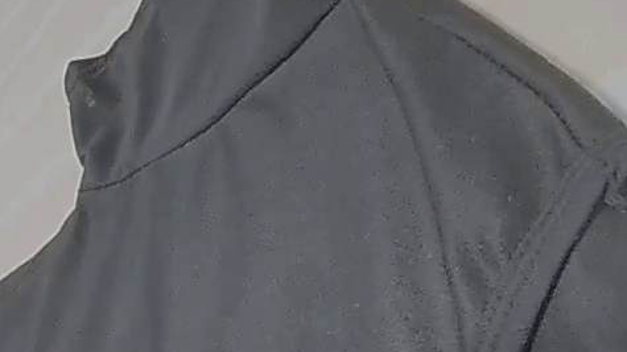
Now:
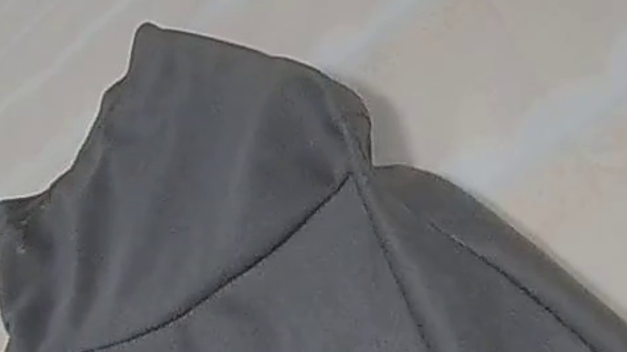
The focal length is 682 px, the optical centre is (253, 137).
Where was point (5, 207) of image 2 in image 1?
[75, 67]
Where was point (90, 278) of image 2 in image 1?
[148, 107]
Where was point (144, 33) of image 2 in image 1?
out of view
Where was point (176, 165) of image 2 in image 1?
[212, 5]
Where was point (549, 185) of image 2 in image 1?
out of view
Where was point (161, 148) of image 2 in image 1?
out of view
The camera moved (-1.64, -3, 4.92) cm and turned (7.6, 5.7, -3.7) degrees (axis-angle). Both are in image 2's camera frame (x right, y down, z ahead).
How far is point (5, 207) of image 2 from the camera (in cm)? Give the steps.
Same point in image 1: (75, 67)
Lens distortion: too large to triangulate
Depth by eye ≈ 30.0 cm
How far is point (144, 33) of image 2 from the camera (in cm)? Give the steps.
Same point in image 1: out of view, so can't triangulate
Depth by eye ≈ 30.8 cm
